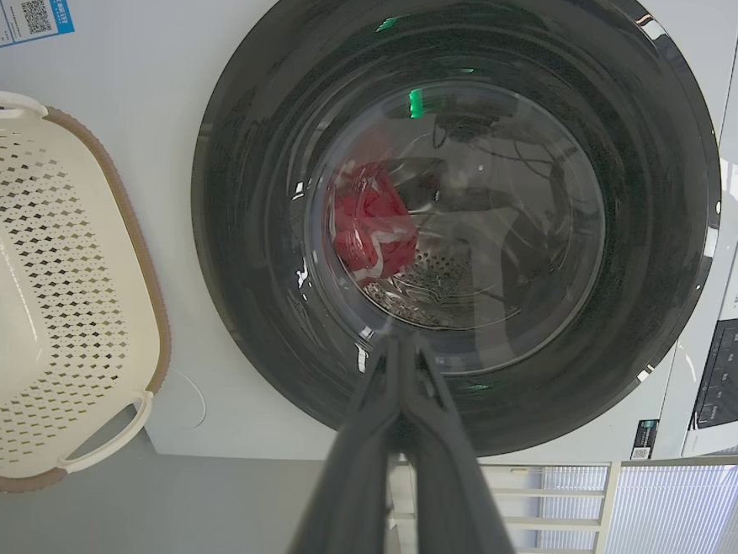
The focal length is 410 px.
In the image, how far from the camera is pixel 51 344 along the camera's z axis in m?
0.466

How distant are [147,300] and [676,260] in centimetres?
50.9

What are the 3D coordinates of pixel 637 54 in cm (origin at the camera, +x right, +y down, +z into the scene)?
(18.2, -15.2, 25.3)

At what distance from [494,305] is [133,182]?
390 millimetres

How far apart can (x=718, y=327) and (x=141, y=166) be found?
1.937ft

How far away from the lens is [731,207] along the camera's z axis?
1.028 ft

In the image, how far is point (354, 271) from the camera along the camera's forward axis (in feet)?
1.609

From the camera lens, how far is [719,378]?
1.291ft

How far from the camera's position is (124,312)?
45.9cm

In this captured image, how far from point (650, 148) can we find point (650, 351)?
0.180 metres

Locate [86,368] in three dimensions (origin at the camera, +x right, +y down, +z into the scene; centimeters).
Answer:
(-29.6, 9.6, 45.3)

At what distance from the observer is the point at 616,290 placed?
34.6cm

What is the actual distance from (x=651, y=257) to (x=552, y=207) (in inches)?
3.79

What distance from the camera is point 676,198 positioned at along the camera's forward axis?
0.288 metres

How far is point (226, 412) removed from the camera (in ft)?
1.746

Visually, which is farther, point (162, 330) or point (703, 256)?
point (162, 330)

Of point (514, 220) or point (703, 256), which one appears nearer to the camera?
point (703, 256)

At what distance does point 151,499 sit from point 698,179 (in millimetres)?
765

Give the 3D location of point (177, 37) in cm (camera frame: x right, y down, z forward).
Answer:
(-16.2, -20.3, 35.3)

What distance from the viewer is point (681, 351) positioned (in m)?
0.381
